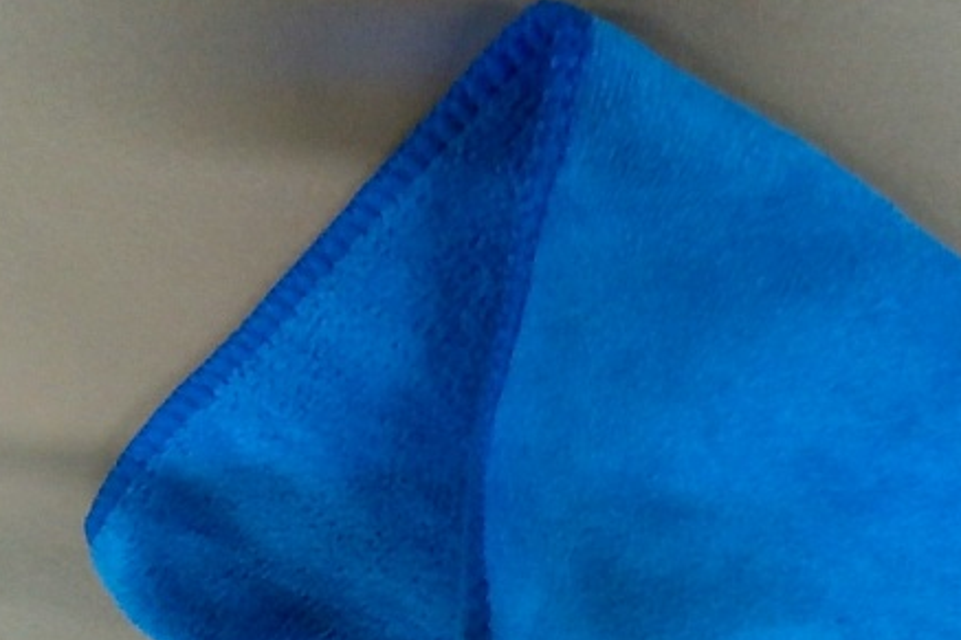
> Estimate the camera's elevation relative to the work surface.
Roughly 139 mm.
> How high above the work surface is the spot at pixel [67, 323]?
Roughly 0 mm.
